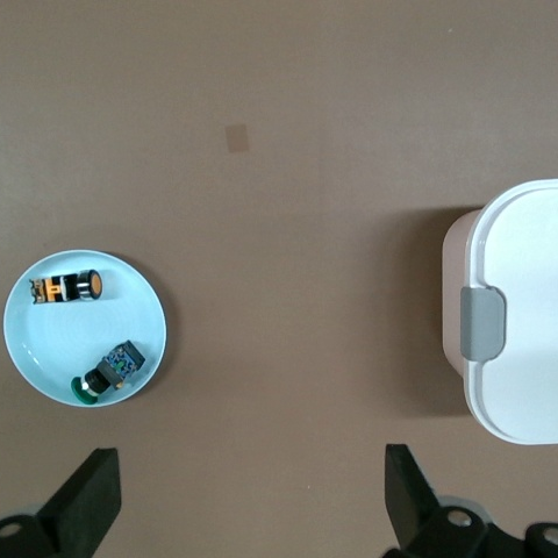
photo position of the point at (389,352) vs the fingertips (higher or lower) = higher
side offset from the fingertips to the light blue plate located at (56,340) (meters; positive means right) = -0.259
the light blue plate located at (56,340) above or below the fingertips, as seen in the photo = above
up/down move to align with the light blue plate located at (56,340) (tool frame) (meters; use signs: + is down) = 0.036
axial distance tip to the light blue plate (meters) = 0.363
